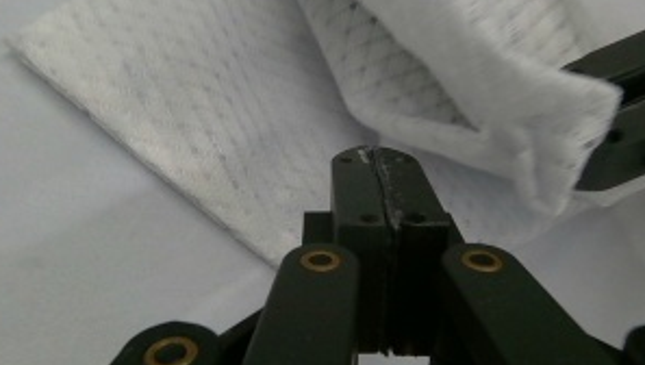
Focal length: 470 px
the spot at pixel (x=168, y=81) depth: 13 centimetres
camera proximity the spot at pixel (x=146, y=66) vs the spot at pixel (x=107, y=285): the spot at pixel (x=107, y=285)
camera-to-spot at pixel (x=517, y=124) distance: 11 centimetres
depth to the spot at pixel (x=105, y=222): 11 centimetres
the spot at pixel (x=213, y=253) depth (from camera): 12 centimetres
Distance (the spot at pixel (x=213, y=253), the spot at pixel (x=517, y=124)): 8 centimetres
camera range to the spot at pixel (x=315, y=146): 14 centimetres
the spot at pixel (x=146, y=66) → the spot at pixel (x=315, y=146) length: 5 centimetres
